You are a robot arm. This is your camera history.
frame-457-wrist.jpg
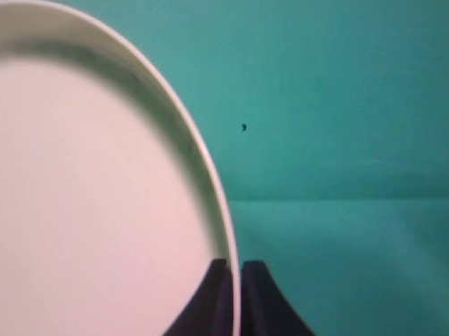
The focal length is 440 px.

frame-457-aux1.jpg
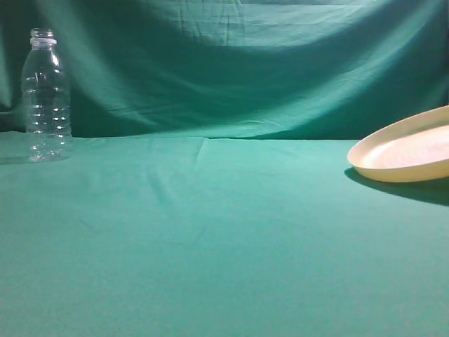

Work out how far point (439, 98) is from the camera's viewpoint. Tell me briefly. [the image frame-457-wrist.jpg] Roughly 25.1cm from the viewpoint.
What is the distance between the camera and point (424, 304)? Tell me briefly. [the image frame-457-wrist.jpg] Around 24.3cm.
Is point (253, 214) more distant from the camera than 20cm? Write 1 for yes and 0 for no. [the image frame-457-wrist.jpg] 1
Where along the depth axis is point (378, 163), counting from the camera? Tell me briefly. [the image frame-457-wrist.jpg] Looks like 24.7cm.
